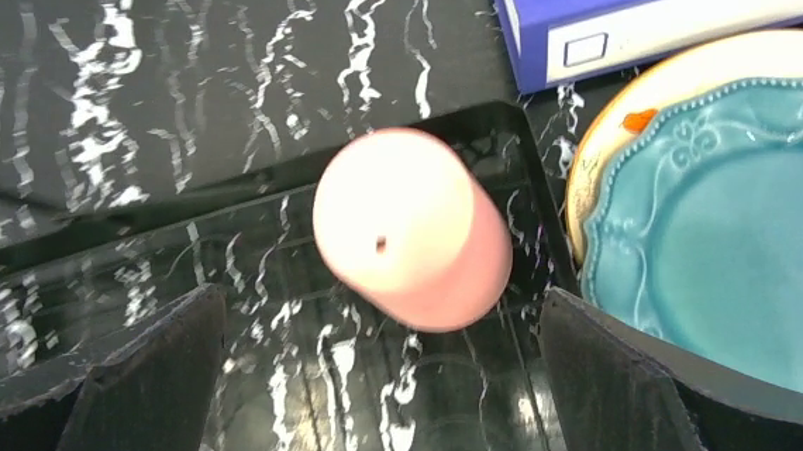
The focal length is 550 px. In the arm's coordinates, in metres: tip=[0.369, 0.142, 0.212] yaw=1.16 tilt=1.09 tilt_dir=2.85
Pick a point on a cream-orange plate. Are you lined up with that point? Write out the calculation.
Cream-orange plate: at (782, 54)
Going straight down, the gripper lands at: (414, 314)
Gap right in the picture ≈ 0.186 m
Gap up in the picture ≈ 0.140 m
Picture right, in the arm's axes = (cos(yaw), sin(yaw)) = (cos(1.16), sin(1.16)) = (0.399, 0.917)
Picture up, in the arm's axes = (-sin(yaw), cos(yaw)) = (-0.917, 0.399)
Move = gap right × picture right + gap up × picture up = 0.186 × (0.399, 0.917) + 0.140 × (-0.917, 0.399) = (-0.054, 0.226) m
Target = tip + move = (0.369, 0.142) + (-0.054, 0.226) = (0.315, 0.368) m
Length of the move = √((-0.054)² + 0.226²) = 0.232 m
Lined up (within 0.02 m)? 0.232 ≥ 0.02, so no
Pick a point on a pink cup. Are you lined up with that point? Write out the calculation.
Pink cup: at (410, 231)
Going straight down, the gripper lands at: (414, 314)
Gap right in the picture ≈ 0.002 m
Gap up in the picture ≈ 0.028 m
Picture right, in the arm's axes = (cos(yaw), sin(yaw)) = (cos(1.16), sin(1.16)) = (0.399, 0.917)
Picture up, in the arm's axes = (-sin(yaw), cos(yaw)) = (-0.917, 0.399)
Move = gap right × picture right + gap up × picture up = 0.002 × (0.399, 0.917) + 0.028 × (-0.917, 0.399) = (-0.025, 0.013) m
Target = tip + move = (0.369, 0.142) + (-0.025, 0.013) = (0.344, 0.155) m
Length of the move = √((-0.025)² + 0.013²) = 0.028 m
Lined up (within 0.02 m)? 0.028 ≥ 0.02, so no
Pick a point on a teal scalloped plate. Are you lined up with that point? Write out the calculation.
Teal scalloped plate: at (707, 224)
Going straight down, the gripper lands at: (414, 314)
Gap right in the picture ≈ 0.142 m
Gap up in the picture ≈ 0.051 m
Picture right, in the arm's axes = (cos(yaw), sin(yaw)) = (cos(1.16), sin(1.16)) = (0.399, 0.917)
Picture up, in the arm's axes = (-sin(yaw), cos(yaw)) = (-0.917, 0.399)
Move = gap right × picture right + gap up × picture up = 0.142 × (0.399, 0.917) + 0.051 × (-0.917, 0.399) = (0.010, 0.151) m
Target = tip + move = (0.369, 0.142) + (0.010, 0.151) = (0.379, 0.293) m
Length of the move = √(0.010² + 0.151²) = 0.151 m
Lined up (within 0.02 m)? 0.151 ≥ 0.02, so no
